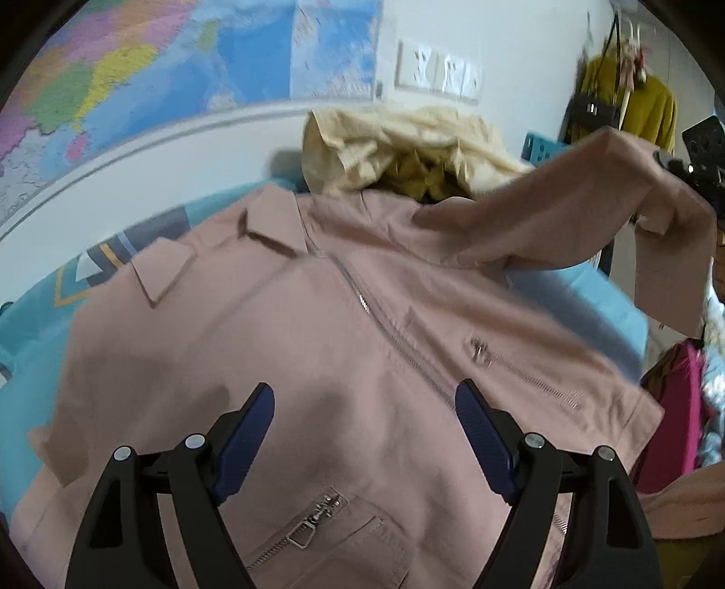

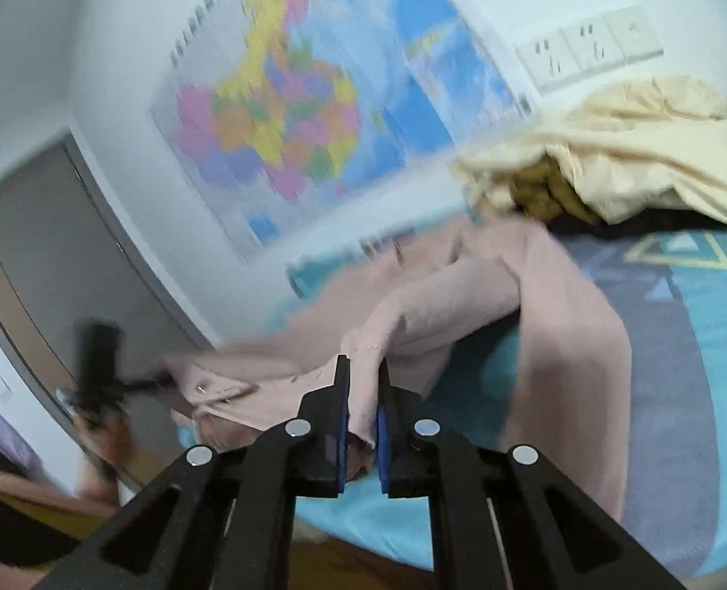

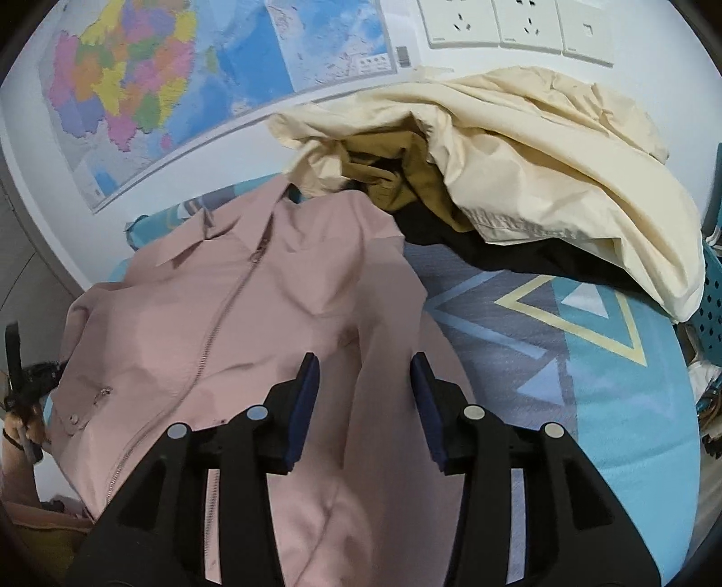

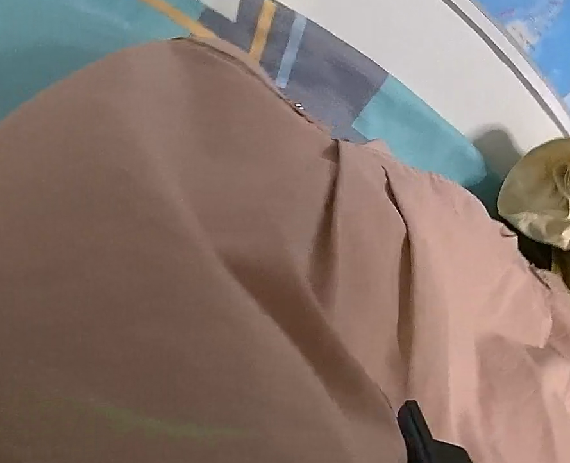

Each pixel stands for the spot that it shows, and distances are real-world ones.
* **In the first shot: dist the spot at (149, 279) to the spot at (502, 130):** 0.738m
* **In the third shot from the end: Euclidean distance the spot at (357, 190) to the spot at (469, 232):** 0.273m
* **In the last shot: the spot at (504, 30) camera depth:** 0.289m
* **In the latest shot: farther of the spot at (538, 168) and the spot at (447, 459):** the spot at (538, 168)
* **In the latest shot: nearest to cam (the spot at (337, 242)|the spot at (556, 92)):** the spot at (337, 242)
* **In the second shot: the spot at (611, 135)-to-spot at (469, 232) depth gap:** 0.221m
